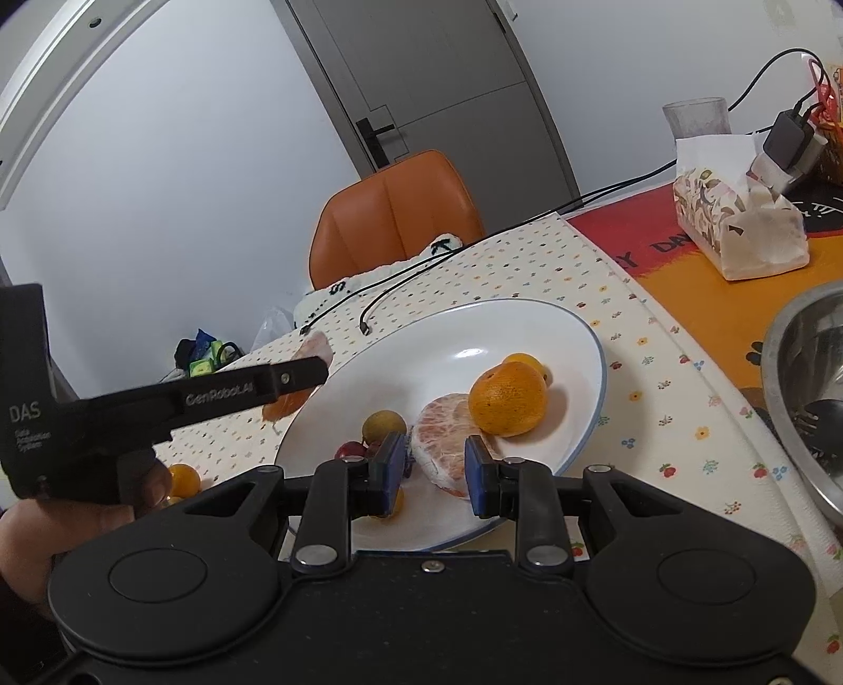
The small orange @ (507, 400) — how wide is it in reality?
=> 4 cm
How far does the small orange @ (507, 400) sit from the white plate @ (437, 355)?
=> 11 cm
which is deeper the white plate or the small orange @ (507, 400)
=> the white plate
